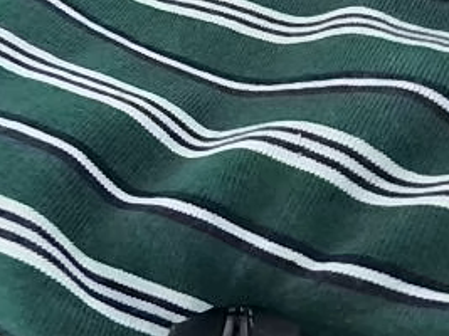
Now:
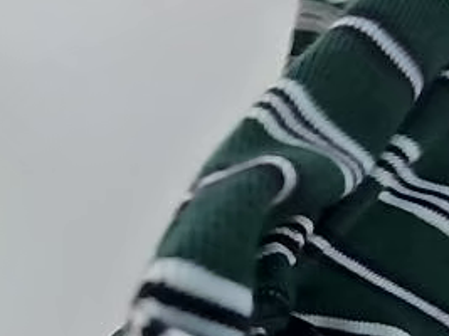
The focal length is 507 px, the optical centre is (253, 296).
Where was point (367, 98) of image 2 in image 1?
moved
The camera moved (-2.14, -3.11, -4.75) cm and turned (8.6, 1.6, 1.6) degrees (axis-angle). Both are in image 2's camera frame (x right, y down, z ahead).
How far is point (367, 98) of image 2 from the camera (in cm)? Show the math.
Same point in image 1: it moved, so can't triangulate
Depth ~ 8.1 cm
